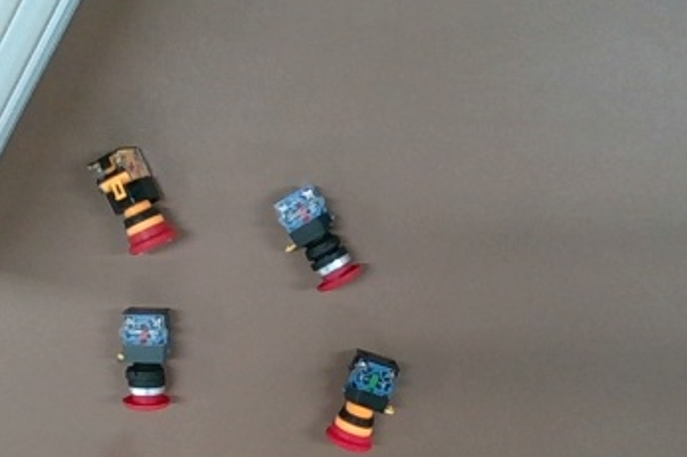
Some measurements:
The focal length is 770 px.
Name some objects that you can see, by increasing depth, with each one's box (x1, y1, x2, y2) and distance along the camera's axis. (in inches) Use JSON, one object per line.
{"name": "small toy robot figure", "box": [89, 146, 176, 255], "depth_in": 22.1}
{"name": "small toy robot figure", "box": [273, 186, 362, 293], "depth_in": 22.5}
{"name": "small toy robot figure", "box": [119, 307, 172, 411], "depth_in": 23.5}
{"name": "small toy robot figure", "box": [327, 350, 400, 453], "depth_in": 23.6}

